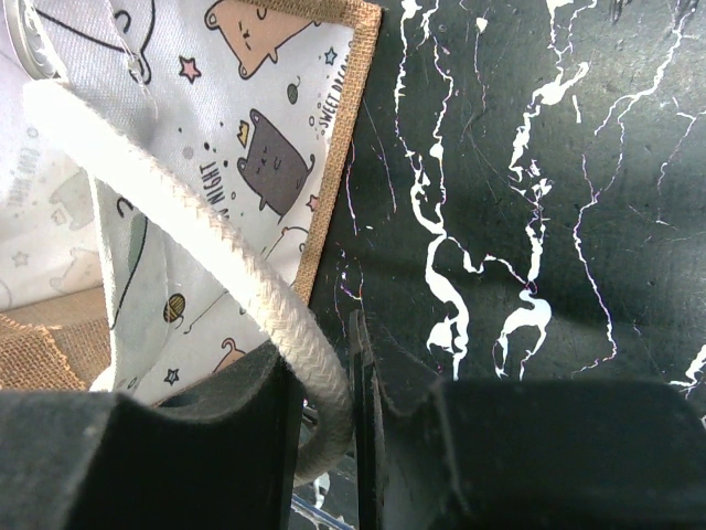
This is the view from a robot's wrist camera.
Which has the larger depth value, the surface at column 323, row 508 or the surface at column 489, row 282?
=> the surface at column 323, row 508
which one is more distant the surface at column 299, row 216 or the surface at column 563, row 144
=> the surface at column 299, row 216
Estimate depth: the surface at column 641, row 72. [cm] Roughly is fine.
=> 16 centimeters
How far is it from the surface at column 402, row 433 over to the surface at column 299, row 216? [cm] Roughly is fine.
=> 21 centimeters
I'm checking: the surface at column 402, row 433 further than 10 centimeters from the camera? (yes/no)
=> no
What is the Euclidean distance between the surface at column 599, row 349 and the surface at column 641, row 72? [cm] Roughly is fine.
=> 11 centimeters
